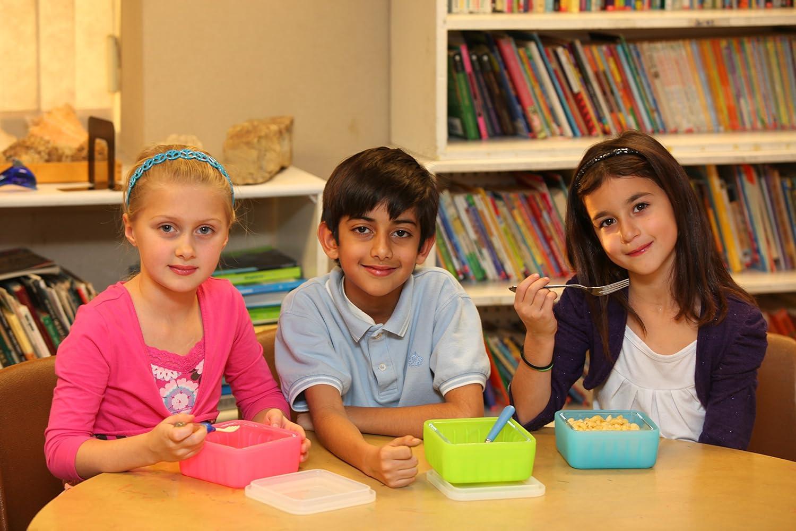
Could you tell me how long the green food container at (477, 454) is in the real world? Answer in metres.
0.142 metres.
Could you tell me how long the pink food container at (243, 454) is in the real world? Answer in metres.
0.154 metres.
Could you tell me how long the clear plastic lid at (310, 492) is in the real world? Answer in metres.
0.162 metres.
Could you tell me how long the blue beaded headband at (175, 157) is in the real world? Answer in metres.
0.135 metres.
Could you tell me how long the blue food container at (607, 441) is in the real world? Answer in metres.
0.134 metres.
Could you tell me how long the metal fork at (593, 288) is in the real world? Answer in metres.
0.191 metres.
